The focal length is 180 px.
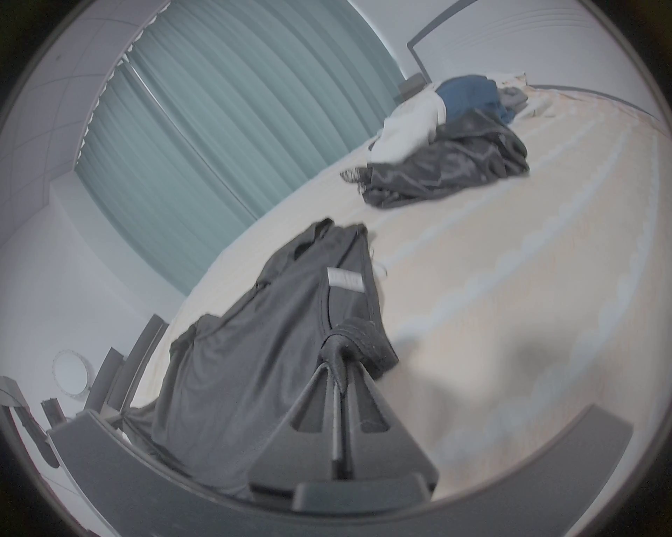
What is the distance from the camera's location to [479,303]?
9.7cm

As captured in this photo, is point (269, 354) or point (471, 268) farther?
point (269, 354)

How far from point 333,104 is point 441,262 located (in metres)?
1.535

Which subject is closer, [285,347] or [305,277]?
[285,347]

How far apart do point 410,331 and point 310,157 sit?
4.988ft

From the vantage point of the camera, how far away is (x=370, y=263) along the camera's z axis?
0.582 ft

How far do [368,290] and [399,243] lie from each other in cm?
6.7

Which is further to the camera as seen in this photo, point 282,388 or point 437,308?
point 282,388

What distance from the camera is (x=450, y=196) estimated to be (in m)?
0.181

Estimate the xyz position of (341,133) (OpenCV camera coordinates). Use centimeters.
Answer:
(4.9, -104.9, 119.7)

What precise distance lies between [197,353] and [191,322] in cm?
28.0

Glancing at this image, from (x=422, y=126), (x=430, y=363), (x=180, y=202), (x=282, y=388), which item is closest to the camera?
(x=430, y=363)

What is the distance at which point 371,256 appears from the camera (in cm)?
19.2

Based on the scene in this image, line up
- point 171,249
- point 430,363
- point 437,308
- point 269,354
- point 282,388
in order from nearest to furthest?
point 430,363, point 437,308, point 282,388, point 269,354, point 171,249

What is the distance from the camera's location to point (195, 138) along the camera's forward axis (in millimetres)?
1055

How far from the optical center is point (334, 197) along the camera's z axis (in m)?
0.436

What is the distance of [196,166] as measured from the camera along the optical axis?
119.7cm

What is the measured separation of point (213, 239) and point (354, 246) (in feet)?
6.352

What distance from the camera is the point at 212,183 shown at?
1313 millimetres

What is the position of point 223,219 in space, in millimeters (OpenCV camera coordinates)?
(-1067, -475, 1521)

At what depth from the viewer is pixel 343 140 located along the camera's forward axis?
1.233 meters

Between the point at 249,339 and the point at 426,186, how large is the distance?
29.3cm

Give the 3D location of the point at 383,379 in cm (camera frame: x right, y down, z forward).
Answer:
(3.1, 7.0, 10.2)
